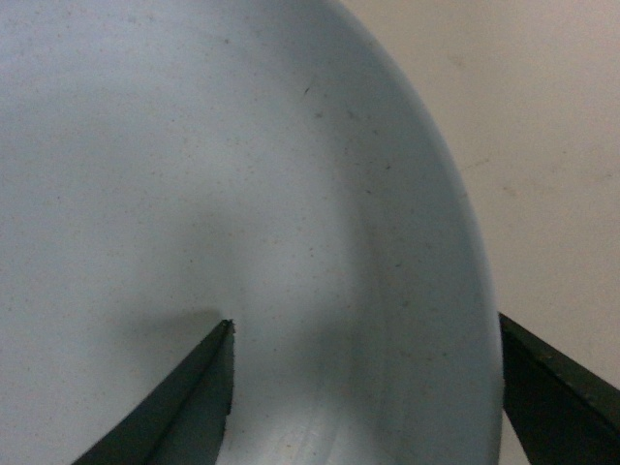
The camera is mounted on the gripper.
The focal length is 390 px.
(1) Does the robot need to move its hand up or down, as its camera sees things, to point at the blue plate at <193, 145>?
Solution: up
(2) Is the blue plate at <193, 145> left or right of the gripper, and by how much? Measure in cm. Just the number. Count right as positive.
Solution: -4.2
